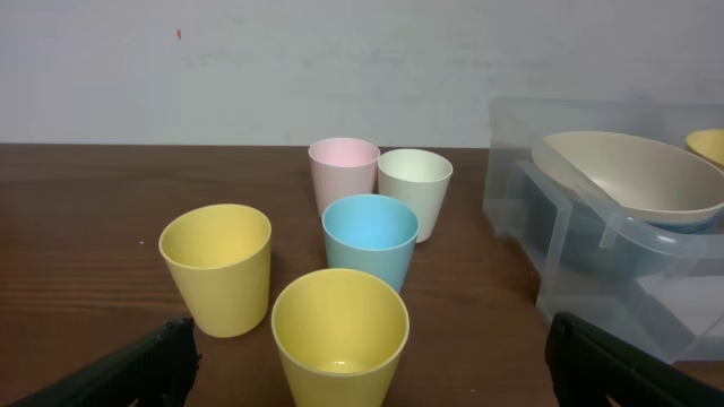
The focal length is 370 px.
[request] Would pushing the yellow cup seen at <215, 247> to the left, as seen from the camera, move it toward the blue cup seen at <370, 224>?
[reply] no
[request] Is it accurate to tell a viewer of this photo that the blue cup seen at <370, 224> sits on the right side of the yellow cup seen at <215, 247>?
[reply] yes
